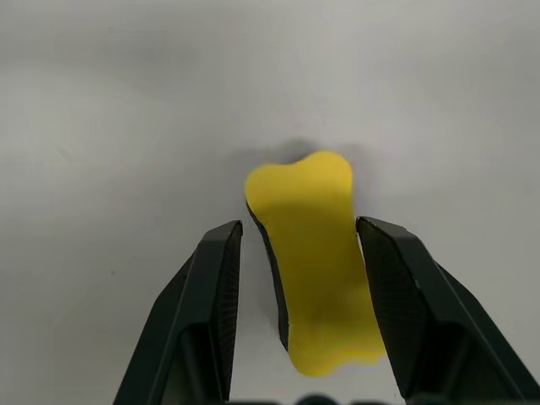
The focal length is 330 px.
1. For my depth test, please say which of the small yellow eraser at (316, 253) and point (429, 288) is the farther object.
the small yellow eraser at (316, 253)
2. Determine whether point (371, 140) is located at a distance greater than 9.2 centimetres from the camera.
yes
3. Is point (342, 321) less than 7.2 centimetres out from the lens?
no
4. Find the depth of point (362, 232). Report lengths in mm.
roughly 95 millimetres
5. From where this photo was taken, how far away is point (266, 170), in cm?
roughly 10.1 centimetres
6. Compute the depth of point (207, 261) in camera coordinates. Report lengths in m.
roughly 0.073 metres
